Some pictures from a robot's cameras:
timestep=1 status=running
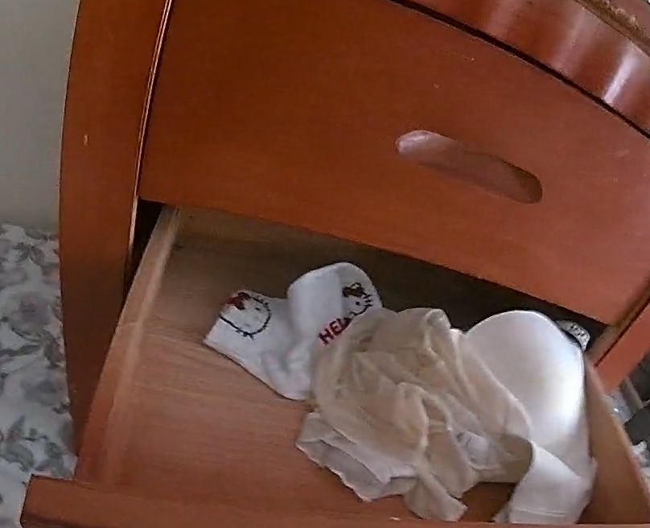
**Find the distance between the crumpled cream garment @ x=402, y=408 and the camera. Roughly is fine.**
Looking through the camera, the crumpled cream garment @ x=402, y=408 is about 29 cm away.

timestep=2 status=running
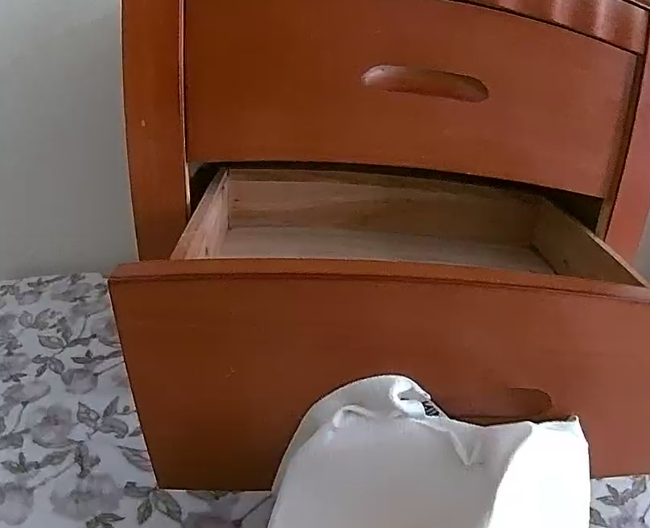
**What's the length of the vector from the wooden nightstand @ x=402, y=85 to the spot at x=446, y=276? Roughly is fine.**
The straight-line distance between the wooden nightstand @ x=402, y=85 and the spot at x=446, y=276 is 21 cm.

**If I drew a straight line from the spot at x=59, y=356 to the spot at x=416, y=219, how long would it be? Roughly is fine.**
The direct distance between the spot at x=59, y=356 and the spot at x=416, y=219 works out to 47 cm.

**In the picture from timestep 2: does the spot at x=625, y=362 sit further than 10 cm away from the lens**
yep

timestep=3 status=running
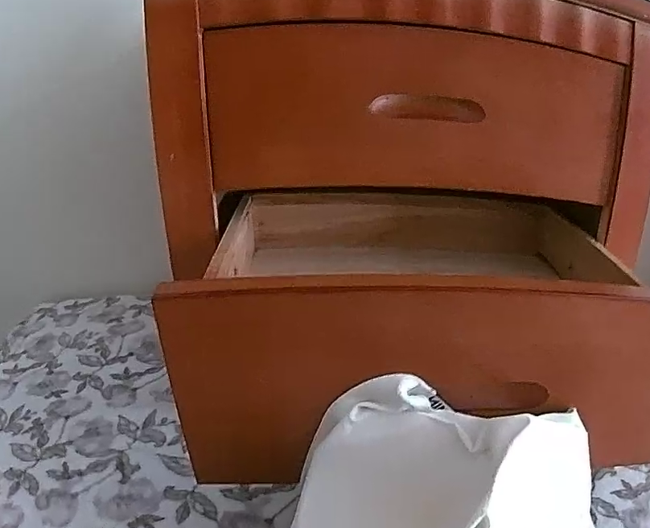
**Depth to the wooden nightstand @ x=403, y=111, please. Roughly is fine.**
The z-distance from the camera to the wooden nightstand @ x=403, y=111 is 41 cm.

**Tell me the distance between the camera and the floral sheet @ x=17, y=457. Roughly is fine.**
The floral sheet @ x=17, y=457 is at a depth of 47 cm.

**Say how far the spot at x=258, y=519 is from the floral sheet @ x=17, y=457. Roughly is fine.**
In the real scene, the spot at x=258, y=519 and the floral sheet @ x=17, y=457 are separated by 31 cm, point to point.

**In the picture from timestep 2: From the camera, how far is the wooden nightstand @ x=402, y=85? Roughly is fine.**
The range from the camera to the wooden nightstand @ x=402, y=85 is 37 cm.

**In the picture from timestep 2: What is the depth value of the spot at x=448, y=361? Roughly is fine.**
The spot at x=448, y=361 lies at roughly 24 cm from the camera.

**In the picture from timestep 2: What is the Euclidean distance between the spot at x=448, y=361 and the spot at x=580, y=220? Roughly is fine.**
The straight-line distance between the spot at x=448, y=361 and the spot at x=580, y=220 is 31 cm.

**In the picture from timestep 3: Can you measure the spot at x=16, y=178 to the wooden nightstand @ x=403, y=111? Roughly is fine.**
The Euclidean distance from the spot at x=16, y=178 to the wooden nightstand @ x=403, y=111 measures 72 cm.

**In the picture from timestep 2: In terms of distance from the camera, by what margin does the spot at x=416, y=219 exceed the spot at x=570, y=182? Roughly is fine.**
The difference in camera distance, the spot at x=416, y=219 minus the spot at x=570, y=182, is 12 cm.

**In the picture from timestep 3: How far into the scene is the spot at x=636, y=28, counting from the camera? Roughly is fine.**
The picture puts the spot at x=636, y=28 at a depth of 36 cm.

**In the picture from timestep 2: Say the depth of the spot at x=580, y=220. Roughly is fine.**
The depth of the spot at x=580, y=220 is 45 cm.

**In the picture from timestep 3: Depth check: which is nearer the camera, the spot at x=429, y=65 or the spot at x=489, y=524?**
Depth-wise, of the spot at x=429, y=65 and the spot at x=489, y=524, the nearer is the spot at x=489, y=524.

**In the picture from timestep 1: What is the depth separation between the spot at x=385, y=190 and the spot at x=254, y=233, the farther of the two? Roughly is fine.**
The camera's distance to the spot at x=254, y=233 is greater than its distance to the spot at x=385, y=190 by 12 cm.

